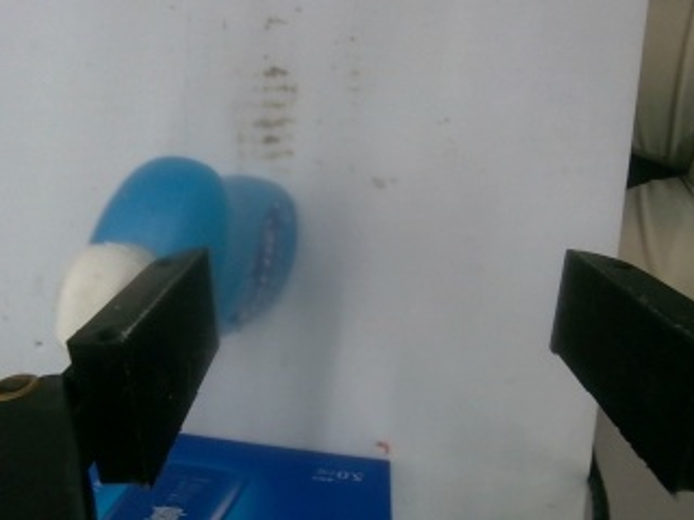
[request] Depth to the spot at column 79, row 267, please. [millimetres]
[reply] 141 mm.
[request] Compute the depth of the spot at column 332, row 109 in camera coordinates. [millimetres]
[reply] 319 mm.
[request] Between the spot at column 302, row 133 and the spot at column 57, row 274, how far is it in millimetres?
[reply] 210 mm.
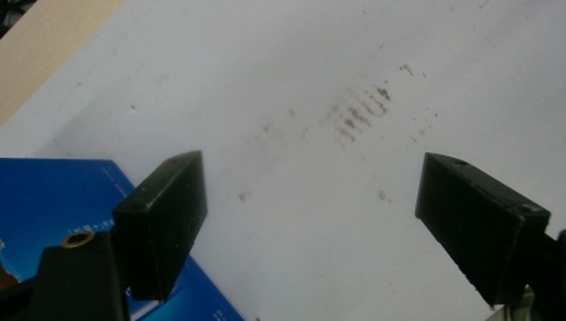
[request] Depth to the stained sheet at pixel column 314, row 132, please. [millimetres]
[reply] 307 mm.
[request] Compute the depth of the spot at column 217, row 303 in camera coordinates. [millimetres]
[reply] 297 mm.
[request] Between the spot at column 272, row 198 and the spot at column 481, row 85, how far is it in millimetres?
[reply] 238 mm.
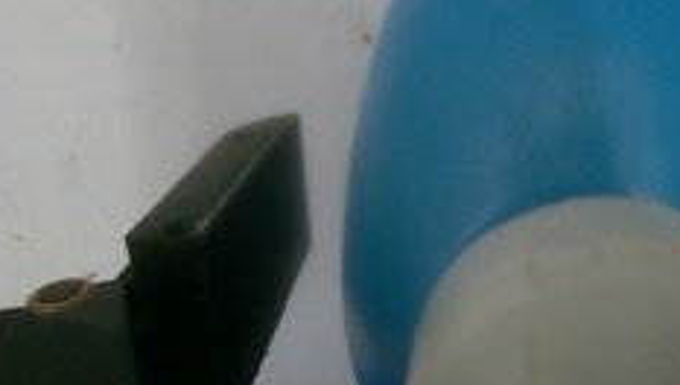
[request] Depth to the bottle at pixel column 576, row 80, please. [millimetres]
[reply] 49 mm.
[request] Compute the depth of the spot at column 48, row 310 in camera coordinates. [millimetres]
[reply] 73 mm.
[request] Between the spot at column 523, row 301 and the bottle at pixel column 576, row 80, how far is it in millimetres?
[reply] 21 mm.
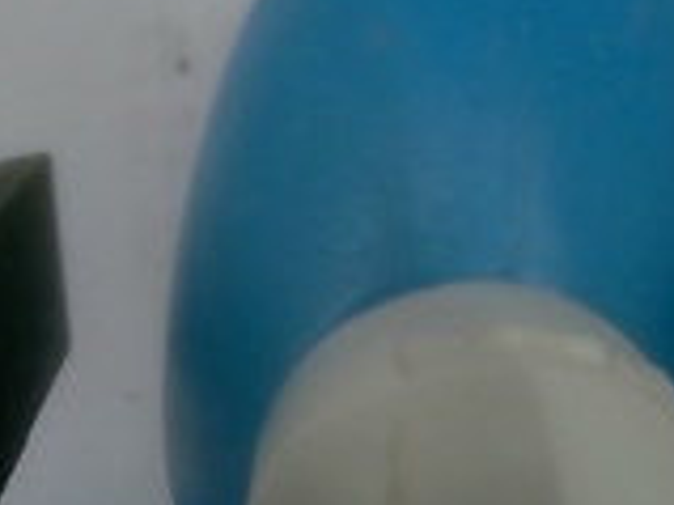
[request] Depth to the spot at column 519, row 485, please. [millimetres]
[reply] 45 mm.
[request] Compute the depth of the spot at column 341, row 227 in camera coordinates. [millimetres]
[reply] 60 mm.
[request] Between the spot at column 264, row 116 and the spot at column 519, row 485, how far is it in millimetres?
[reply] 32 mm.
